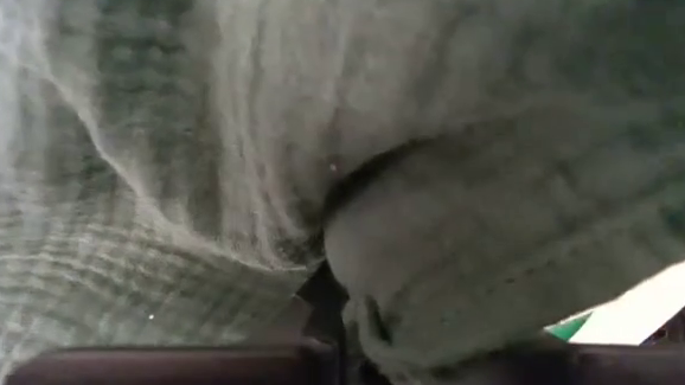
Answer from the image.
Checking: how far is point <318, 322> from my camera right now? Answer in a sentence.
Measured from the camera, point <318, 322> is 6.2 cm away.

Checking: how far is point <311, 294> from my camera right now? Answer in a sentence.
Measured from the camera, point <311, 294> is 7.2 cm away.

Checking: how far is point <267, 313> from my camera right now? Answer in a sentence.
Measured from the camera, point <267, 313> is 11.8 cm away.

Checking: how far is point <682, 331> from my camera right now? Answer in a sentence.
Measured from the camera, point <682, 331> is 18.8 cm away.

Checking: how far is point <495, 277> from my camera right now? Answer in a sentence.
Measured from the camera, point <495, 277> is 6.2 cm away.

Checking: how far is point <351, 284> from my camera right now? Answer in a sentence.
Measured from the camera, point <351, 284> is 7.5 cm away.

